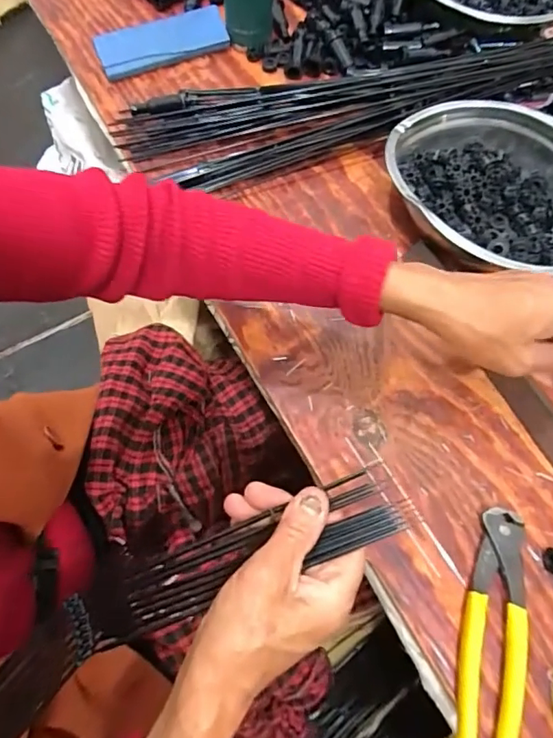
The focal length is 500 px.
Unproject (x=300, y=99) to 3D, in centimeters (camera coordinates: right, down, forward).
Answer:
(2.6, -30.1, 51.3)

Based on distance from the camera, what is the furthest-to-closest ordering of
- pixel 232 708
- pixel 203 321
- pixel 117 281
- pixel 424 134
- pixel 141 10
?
pixel 203 321
pixel 141 10
pixel 424 134
pixel 117 281
pixel 232 708

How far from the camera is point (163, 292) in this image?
0.386 metres

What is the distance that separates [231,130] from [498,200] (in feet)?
0.962

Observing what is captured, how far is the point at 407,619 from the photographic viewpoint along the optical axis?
0.392 meters

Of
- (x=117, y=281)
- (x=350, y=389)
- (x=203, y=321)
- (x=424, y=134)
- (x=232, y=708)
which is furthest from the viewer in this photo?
(x=203, y=321)

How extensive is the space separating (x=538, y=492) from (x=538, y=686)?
0.416 ft

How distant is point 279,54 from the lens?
581 millimetres

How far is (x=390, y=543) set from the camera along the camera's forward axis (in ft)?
1.315

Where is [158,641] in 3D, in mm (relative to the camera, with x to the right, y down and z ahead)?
(-109, 242, 503)

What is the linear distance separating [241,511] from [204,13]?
619 mm

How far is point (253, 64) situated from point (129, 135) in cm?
20.1

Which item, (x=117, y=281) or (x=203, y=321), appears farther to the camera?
(x=203, y=321)

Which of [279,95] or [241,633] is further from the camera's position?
[279,95]

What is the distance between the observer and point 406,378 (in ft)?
1.477

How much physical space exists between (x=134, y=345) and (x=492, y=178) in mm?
453

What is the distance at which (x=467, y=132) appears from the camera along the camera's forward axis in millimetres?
505

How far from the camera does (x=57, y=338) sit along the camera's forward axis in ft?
4.359

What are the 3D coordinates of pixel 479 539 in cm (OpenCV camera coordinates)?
(15.3, 12.1, 40.4)

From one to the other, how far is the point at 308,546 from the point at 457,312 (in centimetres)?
17.7

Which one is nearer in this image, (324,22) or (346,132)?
(346,132)

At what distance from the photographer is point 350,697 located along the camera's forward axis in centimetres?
102.7

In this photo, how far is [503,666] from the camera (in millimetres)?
381
